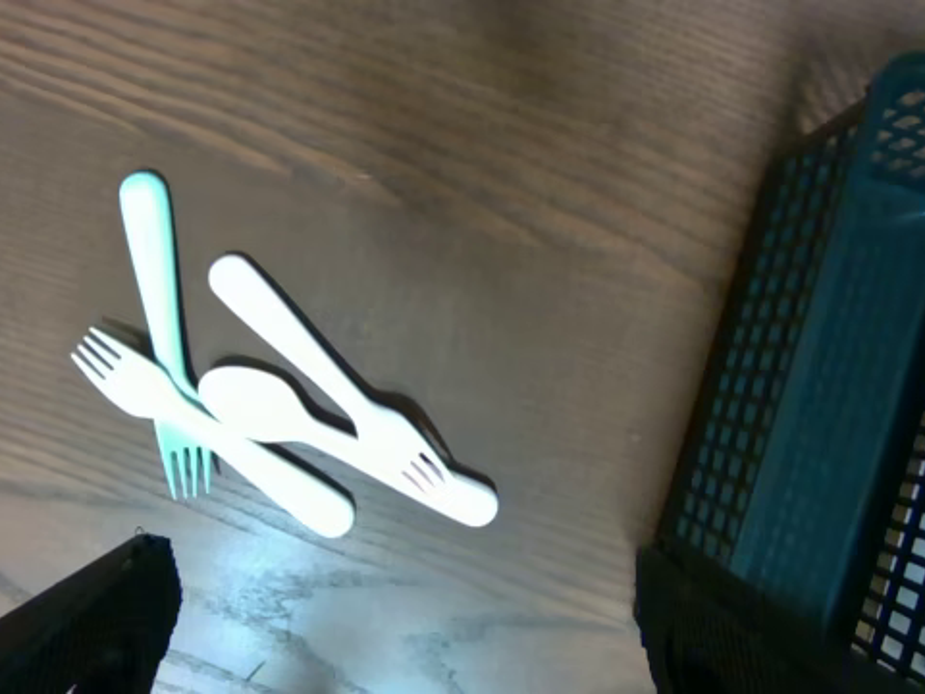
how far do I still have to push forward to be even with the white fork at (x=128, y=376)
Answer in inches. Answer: 7.5 inches
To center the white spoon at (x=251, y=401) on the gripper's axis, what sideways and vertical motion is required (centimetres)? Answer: 7.2 centimetres left, 8.7 centimetres down
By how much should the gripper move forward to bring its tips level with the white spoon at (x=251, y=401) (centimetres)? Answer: 19.3 centimetres
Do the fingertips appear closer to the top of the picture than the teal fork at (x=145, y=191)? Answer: nope
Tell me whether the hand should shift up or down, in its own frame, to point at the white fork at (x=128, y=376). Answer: down
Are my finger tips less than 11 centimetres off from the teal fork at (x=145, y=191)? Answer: nope
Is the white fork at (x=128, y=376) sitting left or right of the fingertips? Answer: left
